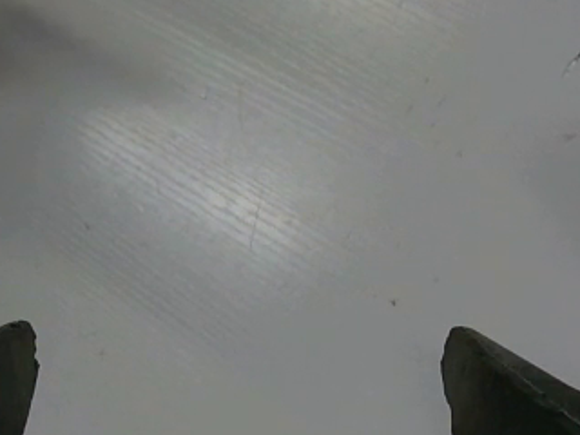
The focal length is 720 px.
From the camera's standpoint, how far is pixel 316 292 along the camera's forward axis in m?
0.328

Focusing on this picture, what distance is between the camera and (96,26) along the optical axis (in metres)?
0.350

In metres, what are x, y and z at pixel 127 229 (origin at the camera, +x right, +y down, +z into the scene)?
(-0.082, 0.006, 0.358)

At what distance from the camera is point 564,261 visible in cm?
28.9

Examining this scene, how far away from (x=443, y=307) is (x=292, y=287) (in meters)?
0.069

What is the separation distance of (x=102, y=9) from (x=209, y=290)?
0.146m

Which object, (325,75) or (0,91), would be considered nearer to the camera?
(325,75)

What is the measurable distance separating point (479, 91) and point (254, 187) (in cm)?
10.7

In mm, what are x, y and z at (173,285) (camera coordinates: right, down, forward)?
(-59, 34, 353)

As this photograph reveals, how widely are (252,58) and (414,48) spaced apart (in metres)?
0.072

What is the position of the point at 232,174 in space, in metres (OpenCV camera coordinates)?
(-0.027, -0.020, 0.334)

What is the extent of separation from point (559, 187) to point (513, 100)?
39 millimetres

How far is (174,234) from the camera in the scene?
1.146ft

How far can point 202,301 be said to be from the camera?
0.349 metres

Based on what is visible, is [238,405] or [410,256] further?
[238,405]

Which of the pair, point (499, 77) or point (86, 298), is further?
point (86, 298)

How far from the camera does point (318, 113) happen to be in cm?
31.7

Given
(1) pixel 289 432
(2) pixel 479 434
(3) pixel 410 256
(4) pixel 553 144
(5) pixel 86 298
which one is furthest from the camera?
(5) pixel 86 298

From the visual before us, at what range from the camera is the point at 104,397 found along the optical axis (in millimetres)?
378

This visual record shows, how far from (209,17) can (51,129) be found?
0.105 meters

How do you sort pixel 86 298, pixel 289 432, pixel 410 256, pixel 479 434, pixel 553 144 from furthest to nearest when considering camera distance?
1. pixel 86 298
2. pixel 289 432
3. pixel 410 256
4. pixel 553 144
5. pixel 479 434

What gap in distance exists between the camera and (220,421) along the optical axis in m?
0.354

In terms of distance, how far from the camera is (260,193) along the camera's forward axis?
33.1 cm
